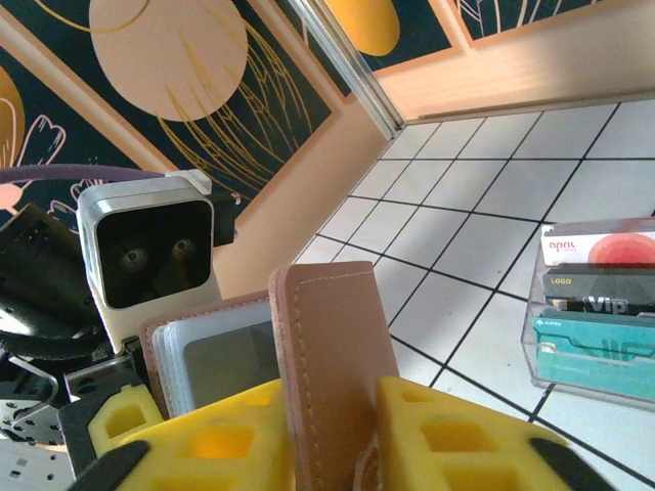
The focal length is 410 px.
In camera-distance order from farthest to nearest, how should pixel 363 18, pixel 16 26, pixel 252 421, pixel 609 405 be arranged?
pixel 363 18 > pixel 16 26 > pixel 609 405 > pixel 252 421

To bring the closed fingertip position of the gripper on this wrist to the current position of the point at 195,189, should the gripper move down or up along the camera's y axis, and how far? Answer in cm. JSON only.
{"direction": "up", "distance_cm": 5.8}

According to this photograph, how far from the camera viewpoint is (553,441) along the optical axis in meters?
0.061

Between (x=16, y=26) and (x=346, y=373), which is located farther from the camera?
(x=16, y=26)

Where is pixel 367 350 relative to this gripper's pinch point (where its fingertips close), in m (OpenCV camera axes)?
(0.008, -0.011, 0.003)

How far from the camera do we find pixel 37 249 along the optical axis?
19.8cm

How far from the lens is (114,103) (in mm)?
649

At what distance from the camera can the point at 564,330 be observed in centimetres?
31.7

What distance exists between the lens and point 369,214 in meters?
0.700

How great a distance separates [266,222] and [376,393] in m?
0.742

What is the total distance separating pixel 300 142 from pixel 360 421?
2.572 feet

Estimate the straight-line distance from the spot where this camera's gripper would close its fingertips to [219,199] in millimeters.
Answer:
99

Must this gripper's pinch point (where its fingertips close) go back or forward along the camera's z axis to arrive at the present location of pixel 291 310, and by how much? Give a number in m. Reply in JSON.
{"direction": "back", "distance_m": 0.018}

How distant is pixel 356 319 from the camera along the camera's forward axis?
0.095 meters

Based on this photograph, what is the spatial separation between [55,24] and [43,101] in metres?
0.114

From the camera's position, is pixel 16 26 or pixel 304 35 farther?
pixel 304 35

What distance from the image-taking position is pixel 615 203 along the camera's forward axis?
0.413 m

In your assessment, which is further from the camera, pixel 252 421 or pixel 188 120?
pixel 188 120

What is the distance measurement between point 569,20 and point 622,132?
0.160 meters

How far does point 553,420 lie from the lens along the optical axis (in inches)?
12.71

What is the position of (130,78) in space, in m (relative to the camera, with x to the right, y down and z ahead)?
(-0.321, -0.280, 0.653)

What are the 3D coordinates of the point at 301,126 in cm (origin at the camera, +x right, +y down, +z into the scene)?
(-5.2, -25.0, 81.9)

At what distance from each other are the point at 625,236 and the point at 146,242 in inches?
13.01

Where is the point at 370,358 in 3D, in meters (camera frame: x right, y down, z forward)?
(0.010, 0.026, 0.096)

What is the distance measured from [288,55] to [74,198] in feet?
1.515

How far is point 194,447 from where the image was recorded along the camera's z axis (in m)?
0.067

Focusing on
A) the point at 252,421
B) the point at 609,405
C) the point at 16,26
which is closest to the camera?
the point at 252,421
